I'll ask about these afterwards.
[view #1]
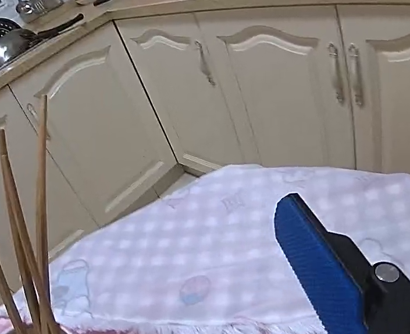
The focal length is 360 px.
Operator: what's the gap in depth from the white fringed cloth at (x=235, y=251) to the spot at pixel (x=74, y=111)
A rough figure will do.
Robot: 31 inches
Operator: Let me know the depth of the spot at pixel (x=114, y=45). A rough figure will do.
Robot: 46 inches
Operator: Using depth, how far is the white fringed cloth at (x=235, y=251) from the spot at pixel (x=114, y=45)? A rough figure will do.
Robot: 41 inches
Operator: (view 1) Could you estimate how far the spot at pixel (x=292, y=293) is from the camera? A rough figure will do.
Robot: 11 inches
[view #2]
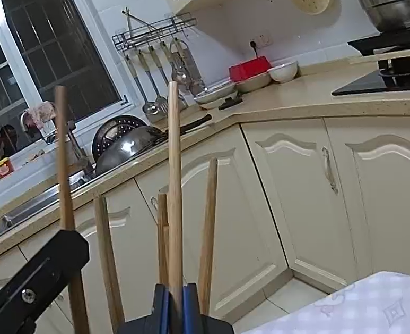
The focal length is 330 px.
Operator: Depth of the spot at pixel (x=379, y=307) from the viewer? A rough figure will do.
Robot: 11 inches
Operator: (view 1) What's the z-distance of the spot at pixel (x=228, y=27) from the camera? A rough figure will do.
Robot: 33 inches
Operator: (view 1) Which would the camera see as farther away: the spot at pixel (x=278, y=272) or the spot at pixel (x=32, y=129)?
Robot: the spot at pixel (x=32, y=129)
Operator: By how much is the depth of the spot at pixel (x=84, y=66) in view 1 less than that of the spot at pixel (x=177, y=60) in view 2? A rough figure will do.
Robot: 22 inches
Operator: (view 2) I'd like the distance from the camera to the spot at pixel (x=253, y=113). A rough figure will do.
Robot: 43 inches
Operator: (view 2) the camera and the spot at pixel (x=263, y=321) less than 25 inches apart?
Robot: no
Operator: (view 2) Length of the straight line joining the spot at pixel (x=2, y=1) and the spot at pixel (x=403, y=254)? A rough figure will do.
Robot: 79 inches
